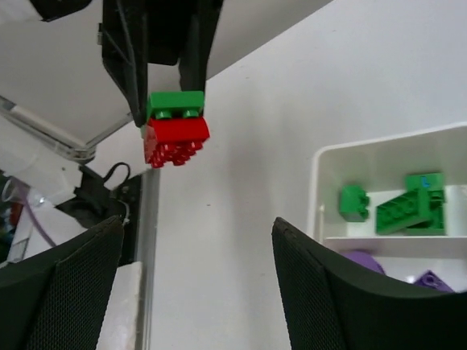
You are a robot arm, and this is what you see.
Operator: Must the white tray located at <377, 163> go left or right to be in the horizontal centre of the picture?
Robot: Left
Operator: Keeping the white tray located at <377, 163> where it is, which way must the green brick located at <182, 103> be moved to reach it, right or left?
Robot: Right
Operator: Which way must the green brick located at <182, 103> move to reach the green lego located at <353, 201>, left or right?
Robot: Right
